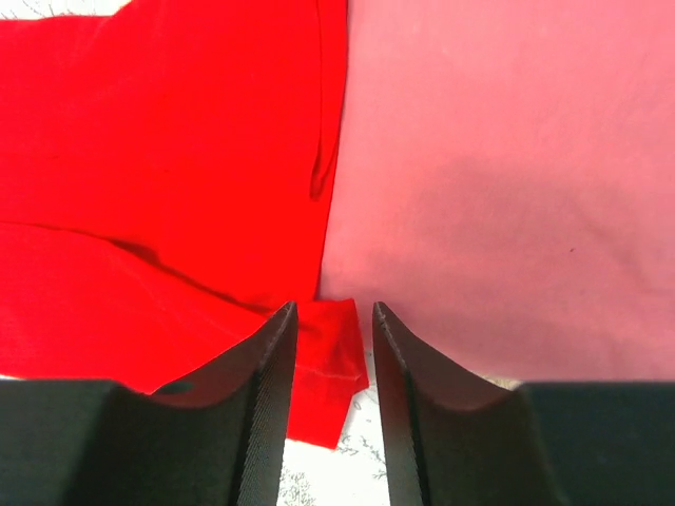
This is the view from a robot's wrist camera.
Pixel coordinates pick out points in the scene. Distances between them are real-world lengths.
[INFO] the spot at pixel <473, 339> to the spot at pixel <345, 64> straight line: 14 centimetres
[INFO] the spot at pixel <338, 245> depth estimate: 21 centimetres
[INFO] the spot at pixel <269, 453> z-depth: 9 centimetres
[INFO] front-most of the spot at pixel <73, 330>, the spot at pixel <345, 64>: The spot at pixel <345, 64>
